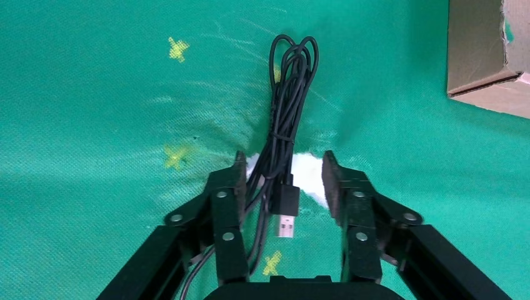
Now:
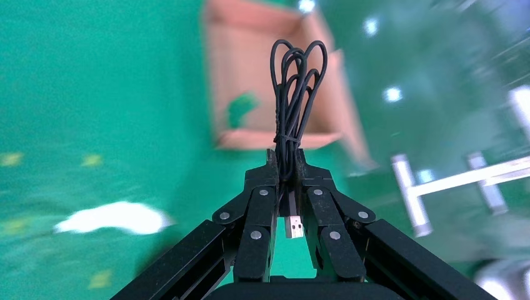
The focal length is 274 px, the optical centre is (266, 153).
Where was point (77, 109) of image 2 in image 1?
out of view
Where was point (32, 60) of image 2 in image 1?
out of view
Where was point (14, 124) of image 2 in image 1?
out of view
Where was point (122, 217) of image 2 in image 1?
[309, 177]
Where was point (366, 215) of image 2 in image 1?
on the gripper
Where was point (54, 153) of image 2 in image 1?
[230, 53]
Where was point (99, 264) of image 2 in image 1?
[272, 240]
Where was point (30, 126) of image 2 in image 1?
out of view
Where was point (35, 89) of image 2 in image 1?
out of view
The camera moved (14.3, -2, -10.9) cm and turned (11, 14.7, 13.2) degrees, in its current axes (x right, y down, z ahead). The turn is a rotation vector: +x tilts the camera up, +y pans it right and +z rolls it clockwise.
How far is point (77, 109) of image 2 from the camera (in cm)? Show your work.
Match in image 1: out of view, so can't triangulate
Depth ≈ 30.6 cm
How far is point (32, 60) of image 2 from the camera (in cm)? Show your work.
Match in image 1: out of view, so can't triangulate
Depth ≈ 30.3 cm
